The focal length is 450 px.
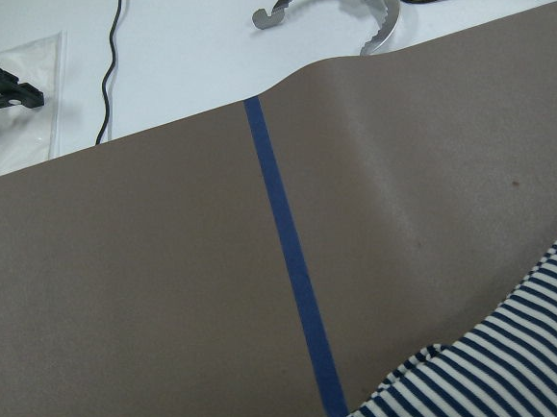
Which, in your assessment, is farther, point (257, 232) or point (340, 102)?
point (340, 102)

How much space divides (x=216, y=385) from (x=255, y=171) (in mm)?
122

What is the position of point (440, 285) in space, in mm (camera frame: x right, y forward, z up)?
(78, 213, -37)

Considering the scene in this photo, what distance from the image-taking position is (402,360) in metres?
0.20

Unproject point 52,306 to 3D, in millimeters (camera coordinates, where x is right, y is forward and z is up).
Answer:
(-126, 252, -55)

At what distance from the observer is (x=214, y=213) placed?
260 mm

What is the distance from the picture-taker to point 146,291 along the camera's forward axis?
0.803 ft

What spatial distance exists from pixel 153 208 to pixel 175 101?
8.83 inches

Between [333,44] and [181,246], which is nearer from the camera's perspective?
[181,246]

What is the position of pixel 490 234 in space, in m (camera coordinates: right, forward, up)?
(0.105, 0.220, -0.013)

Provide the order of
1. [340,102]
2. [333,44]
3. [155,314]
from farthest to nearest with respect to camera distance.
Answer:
[333,44]
[340,102]
[155,314]

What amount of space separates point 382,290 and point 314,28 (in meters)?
0.35

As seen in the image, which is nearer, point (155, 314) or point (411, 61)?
point (155, 314)

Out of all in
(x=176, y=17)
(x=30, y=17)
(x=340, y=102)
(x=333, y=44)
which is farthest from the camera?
(x=30, y=17)

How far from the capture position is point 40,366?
236 mm

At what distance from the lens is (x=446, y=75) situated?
275mm

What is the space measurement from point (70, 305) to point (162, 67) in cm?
32.0

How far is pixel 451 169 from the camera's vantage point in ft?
0.80

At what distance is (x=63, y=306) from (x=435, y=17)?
0.42 meters

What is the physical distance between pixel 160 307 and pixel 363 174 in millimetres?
133

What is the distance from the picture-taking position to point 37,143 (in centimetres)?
47.2

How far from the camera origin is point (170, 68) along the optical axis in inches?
19.28

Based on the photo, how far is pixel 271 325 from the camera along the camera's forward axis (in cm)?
22.1
